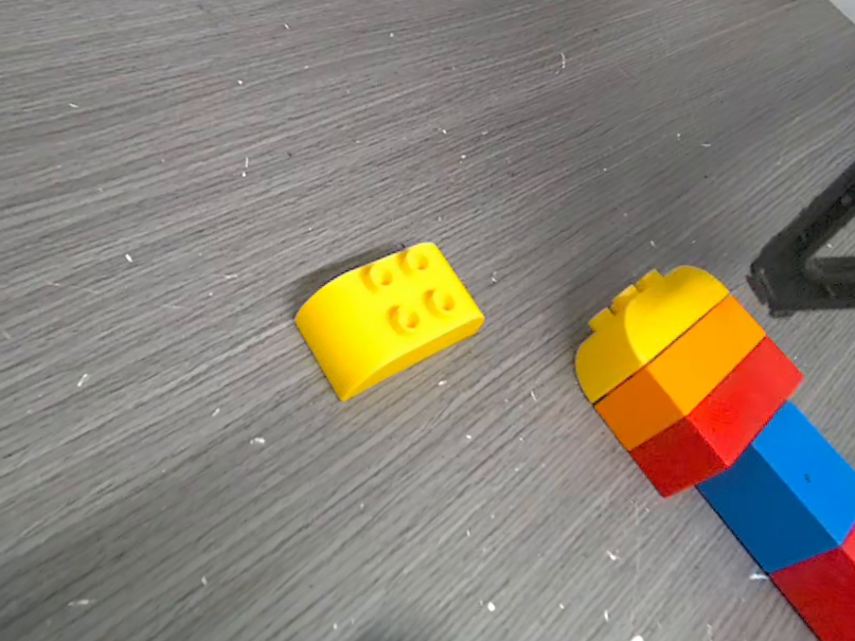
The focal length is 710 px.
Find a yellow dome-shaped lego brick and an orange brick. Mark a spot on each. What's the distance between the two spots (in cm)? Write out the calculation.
Yellow dome-shaped lego brick: at (662, 305), depth ~ 25.5 cm
Orange brick: at (655, 398), depth ~ 24.2 cm
Difference across the image ~ 3.1 cm
Depth difference = 25.5 - 24.2 = 1.3 cm
Straight-line distance = sqrt(difference across the image**2 + depth difference**2) = sqrt(3.1**2 + 1.3**2) = 3.4 cm
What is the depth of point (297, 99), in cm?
30.0
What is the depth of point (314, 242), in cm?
26.3
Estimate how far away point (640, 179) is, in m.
0.355
